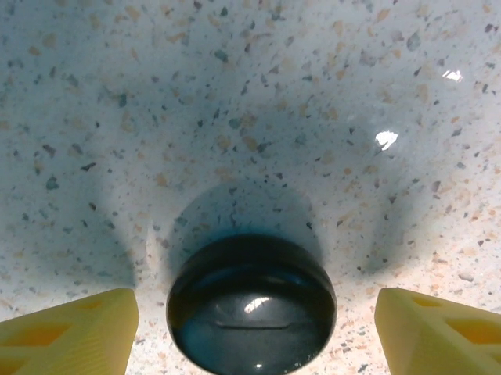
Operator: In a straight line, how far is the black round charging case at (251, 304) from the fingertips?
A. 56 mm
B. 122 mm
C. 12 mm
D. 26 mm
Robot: C
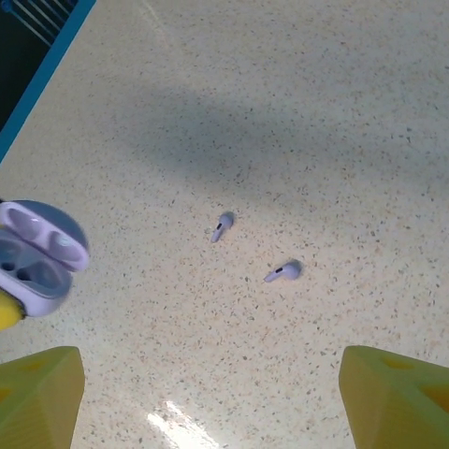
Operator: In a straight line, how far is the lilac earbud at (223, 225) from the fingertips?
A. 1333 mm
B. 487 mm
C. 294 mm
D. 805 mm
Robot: C
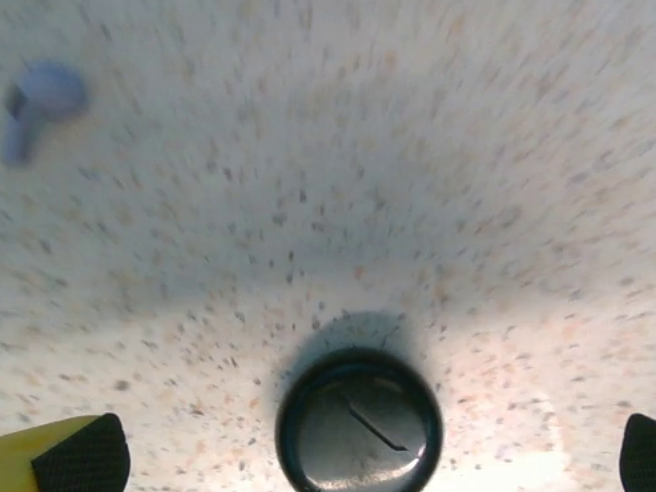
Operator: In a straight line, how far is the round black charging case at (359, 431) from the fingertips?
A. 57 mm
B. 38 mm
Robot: A
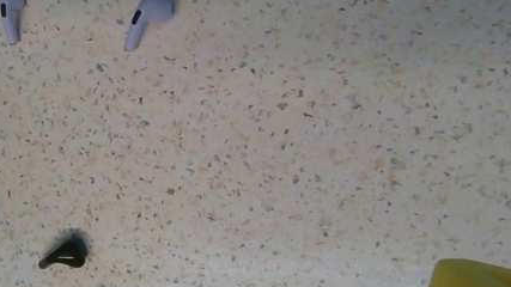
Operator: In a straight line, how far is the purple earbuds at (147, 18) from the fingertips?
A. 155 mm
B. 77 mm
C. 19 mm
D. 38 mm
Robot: A
